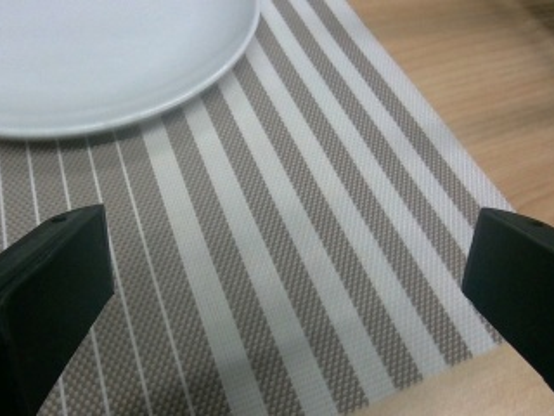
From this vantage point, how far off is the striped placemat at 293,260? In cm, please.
roughly 15.4 cm

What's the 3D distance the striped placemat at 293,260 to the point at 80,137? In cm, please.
roughly 11.3 cm

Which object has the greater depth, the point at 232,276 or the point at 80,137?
the point at 80,137

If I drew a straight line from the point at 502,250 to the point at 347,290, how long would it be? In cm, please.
roughly 7.8 cm

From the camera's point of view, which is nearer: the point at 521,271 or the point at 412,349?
the point at 521,271

